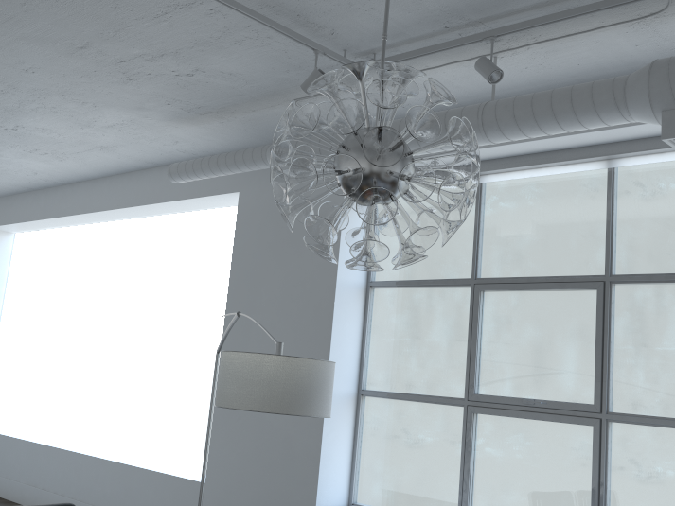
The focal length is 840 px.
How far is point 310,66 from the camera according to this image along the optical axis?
4922mm

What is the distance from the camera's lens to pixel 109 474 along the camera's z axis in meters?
7.27

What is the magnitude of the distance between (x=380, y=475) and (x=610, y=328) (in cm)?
1054

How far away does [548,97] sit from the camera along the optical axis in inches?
164

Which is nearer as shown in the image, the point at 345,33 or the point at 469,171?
the point at 469,171

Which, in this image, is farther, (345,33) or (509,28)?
(345,33)

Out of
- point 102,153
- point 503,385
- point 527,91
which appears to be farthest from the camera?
point 503,385

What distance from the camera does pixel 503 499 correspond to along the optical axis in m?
16.2

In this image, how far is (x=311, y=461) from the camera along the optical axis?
5730mm

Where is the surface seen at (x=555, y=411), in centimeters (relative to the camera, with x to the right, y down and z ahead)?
(126, 92, 497)

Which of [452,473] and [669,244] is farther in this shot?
[669,244]

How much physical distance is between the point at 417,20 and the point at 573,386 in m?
15.0

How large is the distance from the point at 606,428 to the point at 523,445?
488 inches

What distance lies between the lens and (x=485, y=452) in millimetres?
16256

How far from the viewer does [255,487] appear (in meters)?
6.05

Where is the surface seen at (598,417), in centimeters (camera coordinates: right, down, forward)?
(145, 92, 479)

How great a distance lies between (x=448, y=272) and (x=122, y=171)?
382 inches

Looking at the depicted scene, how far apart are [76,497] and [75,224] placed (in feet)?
9.79

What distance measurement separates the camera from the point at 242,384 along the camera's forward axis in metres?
2.97

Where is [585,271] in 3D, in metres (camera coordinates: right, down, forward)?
(5.49, 0.41, 18.89)

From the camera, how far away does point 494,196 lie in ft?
58.2

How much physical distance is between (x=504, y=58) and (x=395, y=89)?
2.74 meters

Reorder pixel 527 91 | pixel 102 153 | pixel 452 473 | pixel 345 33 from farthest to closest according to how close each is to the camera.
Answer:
pixel 452 473, pixel 102 153, pixel 527 91, pixel 345 33
